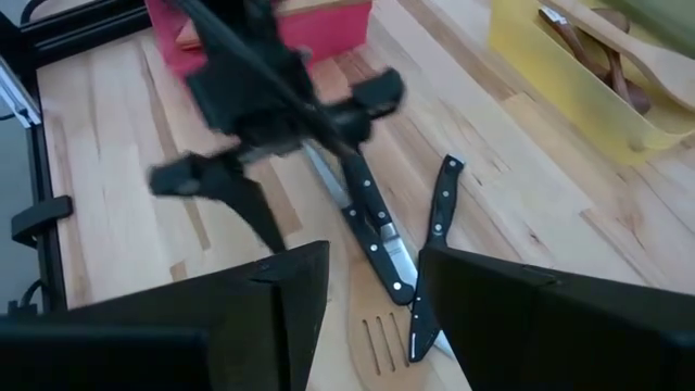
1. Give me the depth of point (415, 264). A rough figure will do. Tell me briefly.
Looks like 329 millimetres.
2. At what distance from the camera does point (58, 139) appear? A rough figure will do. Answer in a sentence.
Its depth is about 432 millimetres.
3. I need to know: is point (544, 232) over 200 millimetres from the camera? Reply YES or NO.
YES
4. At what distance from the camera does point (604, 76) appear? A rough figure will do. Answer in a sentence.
I'd say 396 millimetres.
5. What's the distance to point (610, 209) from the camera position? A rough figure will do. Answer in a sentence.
Point (610, 209) sits about 341 millimetres away.
